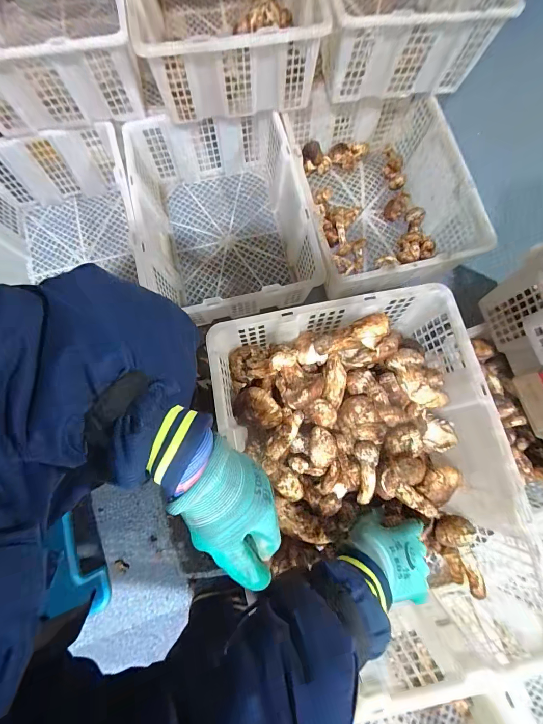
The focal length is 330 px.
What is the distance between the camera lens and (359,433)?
48.6cm

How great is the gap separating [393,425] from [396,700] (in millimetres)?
301

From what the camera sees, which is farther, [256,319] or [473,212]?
[473,212]

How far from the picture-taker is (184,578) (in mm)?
669

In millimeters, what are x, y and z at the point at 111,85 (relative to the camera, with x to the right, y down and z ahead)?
(-304, -527, 621)

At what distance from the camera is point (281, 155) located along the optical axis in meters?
0.715

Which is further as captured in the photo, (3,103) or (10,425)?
(3,103)

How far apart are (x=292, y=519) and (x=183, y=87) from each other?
802 millimetres

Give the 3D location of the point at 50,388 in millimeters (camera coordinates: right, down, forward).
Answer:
(-158, 19, 233)

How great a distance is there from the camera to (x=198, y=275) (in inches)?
31.70

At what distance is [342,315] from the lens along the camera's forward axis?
0.488 m

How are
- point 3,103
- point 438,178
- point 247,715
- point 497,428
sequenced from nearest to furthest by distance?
point 247,715
point 497,428
point 3,103
point 438,178

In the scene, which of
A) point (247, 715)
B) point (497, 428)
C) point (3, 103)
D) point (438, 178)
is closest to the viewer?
point (247, 715)

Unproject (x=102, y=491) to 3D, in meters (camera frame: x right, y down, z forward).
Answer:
(-0.359, 0.275, 0.692)

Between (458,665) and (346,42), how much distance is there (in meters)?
0.953

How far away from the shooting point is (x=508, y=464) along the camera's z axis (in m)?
0.415

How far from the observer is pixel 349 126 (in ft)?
2.693

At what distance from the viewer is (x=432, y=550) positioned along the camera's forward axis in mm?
492

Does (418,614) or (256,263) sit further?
(256,263)

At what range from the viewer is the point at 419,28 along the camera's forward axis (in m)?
0.578

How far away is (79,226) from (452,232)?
35.95 inches

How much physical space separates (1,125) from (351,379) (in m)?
0.839

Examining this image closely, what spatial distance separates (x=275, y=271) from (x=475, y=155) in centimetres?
70.4
